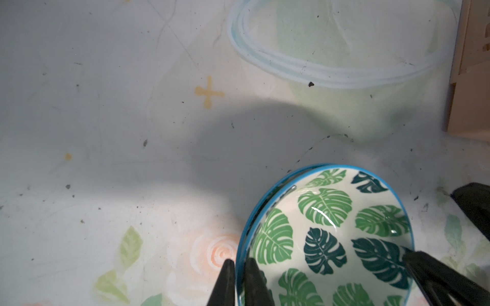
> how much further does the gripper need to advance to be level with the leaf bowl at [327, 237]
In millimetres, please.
roughly 41 mm
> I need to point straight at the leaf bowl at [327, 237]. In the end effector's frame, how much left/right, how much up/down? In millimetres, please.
75 mm to the right / 33 mm down
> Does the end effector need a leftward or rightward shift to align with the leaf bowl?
right
